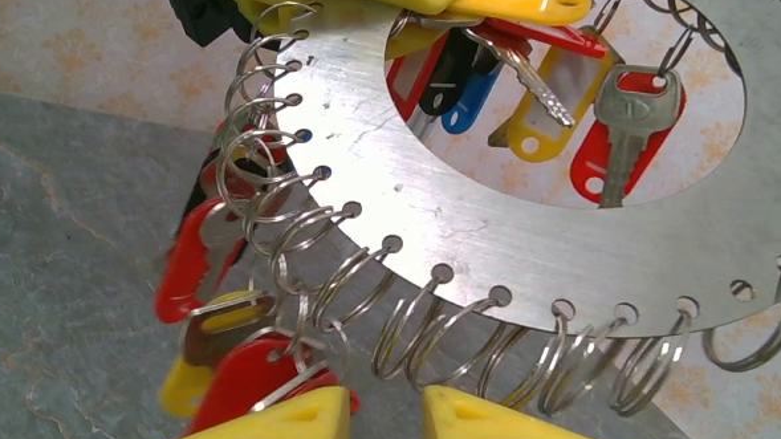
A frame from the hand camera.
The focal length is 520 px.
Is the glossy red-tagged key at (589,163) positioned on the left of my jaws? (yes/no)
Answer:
no
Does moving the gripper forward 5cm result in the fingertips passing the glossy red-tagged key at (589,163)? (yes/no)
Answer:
no
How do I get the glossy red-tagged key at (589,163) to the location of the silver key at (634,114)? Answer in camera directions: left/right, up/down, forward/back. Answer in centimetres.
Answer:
0.7cm right, then 1.4cm up, then 1.8cm back
